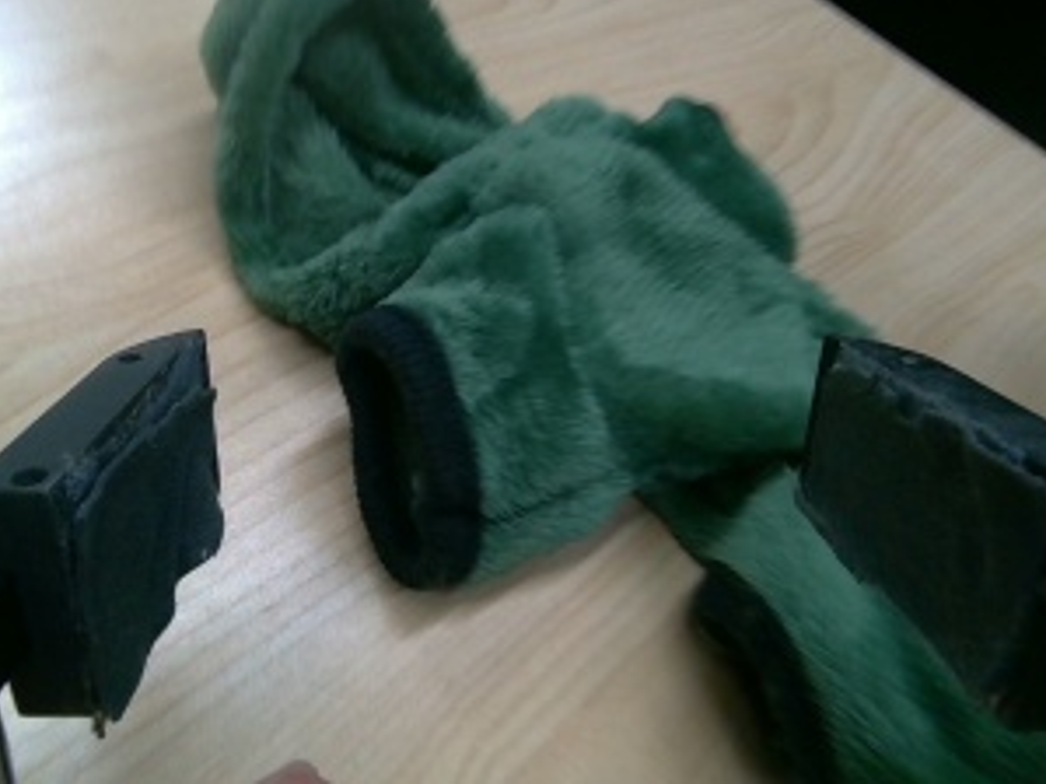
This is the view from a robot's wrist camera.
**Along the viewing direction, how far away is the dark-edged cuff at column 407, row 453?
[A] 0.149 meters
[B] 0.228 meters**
A

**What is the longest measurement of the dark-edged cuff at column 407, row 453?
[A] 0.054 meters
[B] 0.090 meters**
A

